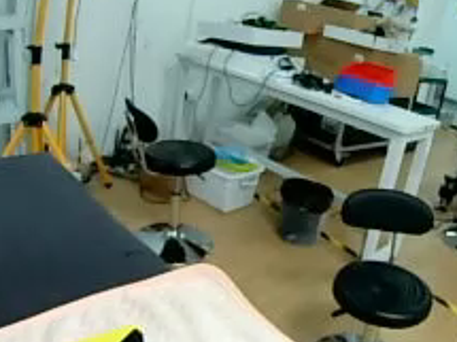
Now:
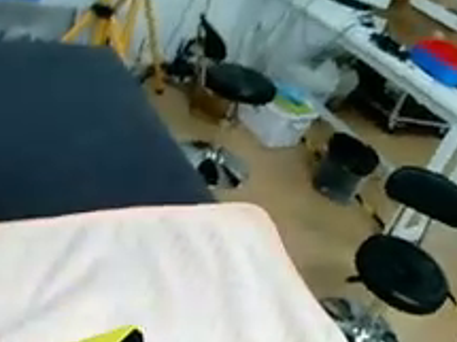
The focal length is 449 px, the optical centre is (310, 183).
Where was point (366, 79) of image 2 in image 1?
[302, 121]
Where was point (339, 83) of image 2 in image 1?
[277, 132]
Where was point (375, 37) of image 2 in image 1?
[296, 77]
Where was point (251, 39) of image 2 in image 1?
[183, 112]
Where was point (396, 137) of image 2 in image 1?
[346, 167]
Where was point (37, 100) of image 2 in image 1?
out of view
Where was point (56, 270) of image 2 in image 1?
out of view
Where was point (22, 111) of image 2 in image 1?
out of view
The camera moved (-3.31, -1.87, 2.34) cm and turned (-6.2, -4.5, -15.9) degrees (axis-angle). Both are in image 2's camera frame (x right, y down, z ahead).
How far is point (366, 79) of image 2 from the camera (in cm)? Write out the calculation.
Same point in image 1: (302, 121)
Lens distortion: small
Corrected for the turn = (302, 121) rotated by (6.2, 4.5, 15.9) degrees = (362, 76)
Disparity in x = 362 - 366 = -4 px, too small to triangulate
Depth by eye ~ 303.2 cm
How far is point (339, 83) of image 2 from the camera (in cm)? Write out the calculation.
Same point in image 1: (277, 132)
Lens distortion: small
Corrected for the turn = (277, 132) rotated by (6.2, 4.5, 15.9) degrees = (334, 80)
Disparity in x = 334 - 339 = -5 px, too small to triangulate
Depth by eye ~ 275.4 cm
